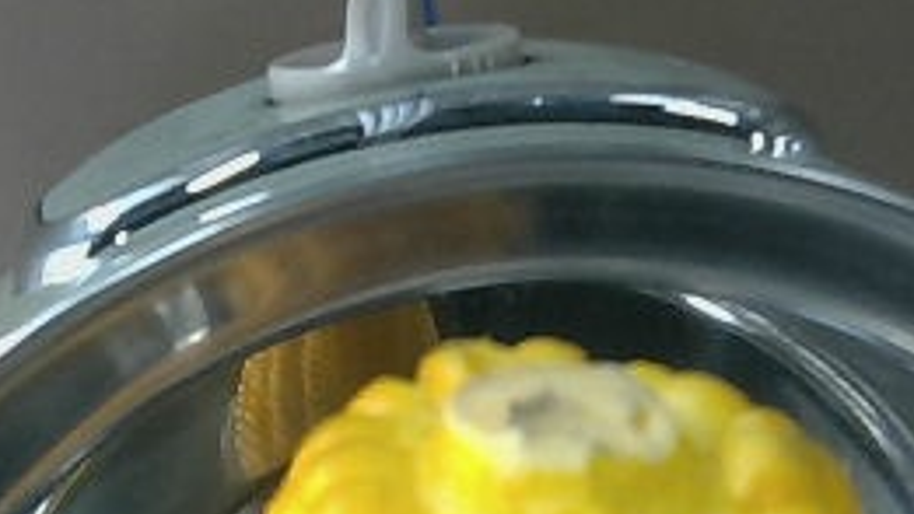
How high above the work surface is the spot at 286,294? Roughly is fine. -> Its height is 5 inches.
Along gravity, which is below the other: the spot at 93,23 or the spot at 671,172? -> It's the spot at 93,23.
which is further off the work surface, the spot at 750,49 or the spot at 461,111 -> The spot at 461,111 is higher.
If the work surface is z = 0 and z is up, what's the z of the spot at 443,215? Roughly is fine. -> Its height is 5 inches.
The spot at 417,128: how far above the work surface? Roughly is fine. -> Its height is 5 inches.
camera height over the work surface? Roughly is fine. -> The camera is at 13 inches.
